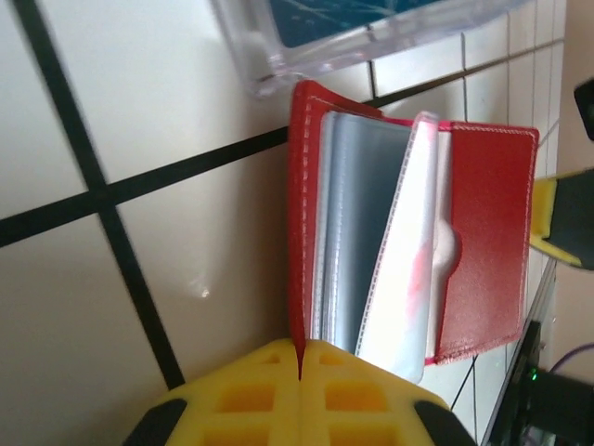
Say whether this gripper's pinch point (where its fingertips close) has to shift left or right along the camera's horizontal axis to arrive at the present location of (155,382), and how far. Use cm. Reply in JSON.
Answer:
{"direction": "left", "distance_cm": 3.1}

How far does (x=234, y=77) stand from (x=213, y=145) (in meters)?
0.017

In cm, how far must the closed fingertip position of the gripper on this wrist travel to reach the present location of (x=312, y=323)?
0.9

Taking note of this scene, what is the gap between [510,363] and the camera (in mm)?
387

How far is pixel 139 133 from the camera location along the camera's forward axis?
69 mm

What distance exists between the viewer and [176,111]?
0.074 meters

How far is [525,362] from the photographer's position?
41.3cm

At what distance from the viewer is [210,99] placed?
80 millimetres

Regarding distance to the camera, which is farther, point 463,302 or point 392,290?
point 463,302

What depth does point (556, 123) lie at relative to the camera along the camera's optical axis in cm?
49.3

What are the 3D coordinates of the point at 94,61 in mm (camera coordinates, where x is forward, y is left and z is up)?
(62, 34, 28)

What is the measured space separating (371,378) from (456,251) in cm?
9.9

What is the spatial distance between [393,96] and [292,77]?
0.060m

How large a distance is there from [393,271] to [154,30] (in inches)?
3.64

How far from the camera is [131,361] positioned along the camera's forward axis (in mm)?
72

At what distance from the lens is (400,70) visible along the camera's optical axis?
14.4 centimetres

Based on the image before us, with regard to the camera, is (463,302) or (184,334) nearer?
(184,334)

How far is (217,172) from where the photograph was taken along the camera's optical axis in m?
0.083

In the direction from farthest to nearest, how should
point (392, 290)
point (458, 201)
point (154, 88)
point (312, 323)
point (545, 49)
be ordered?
point (545, 49) → point (458, 201) → point (392, 290) → point (312, 323) → point (154, 88)

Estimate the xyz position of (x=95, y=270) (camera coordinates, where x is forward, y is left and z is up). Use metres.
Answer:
(0.065, 0.036, -0.008)

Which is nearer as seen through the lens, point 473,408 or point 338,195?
point 338,195

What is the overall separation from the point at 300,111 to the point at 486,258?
12.3 centimetres

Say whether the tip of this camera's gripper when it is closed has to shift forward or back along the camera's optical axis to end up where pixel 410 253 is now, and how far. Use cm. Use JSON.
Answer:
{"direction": "forward", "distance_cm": 2.9}

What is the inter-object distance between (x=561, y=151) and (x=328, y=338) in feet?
1.983

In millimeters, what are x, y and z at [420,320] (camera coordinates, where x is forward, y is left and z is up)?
(134, -46, -35)

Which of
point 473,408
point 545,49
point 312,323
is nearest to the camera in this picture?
point 312,323

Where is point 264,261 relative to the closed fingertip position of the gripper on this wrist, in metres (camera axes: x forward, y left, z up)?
(0.004, 0.009, 0.025)
